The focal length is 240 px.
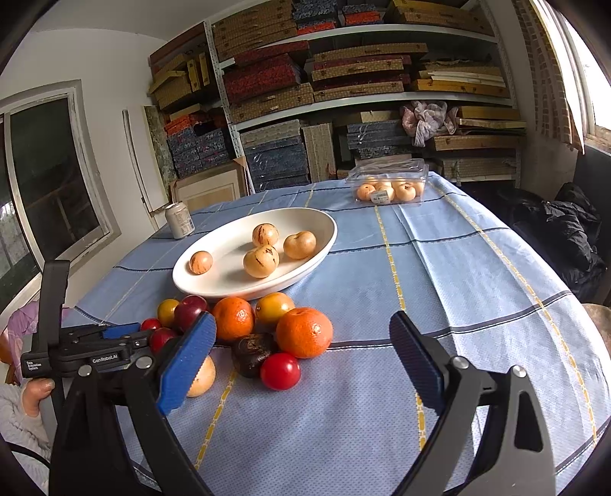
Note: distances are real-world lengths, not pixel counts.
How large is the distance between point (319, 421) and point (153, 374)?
12.7 cm

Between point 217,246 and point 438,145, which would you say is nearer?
point 217,246

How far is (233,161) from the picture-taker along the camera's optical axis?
1.386 m

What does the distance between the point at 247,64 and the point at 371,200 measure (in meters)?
1.195

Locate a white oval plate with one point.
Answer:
[320, 248]

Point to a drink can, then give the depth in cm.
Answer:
(179, 220), 53.8 cm

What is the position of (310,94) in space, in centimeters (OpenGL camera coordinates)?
(5.0, 90.2, -112.9)

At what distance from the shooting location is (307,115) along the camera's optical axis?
131.9cm

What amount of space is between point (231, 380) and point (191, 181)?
1.607 metres

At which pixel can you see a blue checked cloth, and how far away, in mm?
(438, 267), 249 mm

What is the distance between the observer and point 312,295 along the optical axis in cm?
26.6

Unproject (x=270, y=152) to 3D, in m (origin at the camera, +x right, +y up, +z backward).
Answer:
(-0.201, 0.629, -1.389)

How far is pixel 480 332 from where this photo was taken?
156mm

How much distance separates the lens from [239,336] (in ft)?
0.686

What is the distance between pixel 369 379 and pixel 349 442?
5.5 cm

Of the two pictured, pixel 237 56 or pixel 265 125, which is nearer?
pixel 237 56

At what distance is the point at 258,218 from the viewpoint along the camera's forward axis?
0.453 meters

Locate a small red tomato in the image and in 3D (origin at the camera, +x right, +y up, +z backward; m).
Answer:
(280, 371), at (-0.016, -0.091, -0.160)

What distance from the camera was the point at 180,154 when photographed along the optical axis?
5.052ft

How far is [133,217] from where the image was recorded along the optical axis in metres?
1.286

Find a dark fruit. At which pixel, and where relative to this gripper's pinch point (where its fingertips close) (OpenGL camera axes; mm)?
(251, 352), offset (-44, -51, -56)
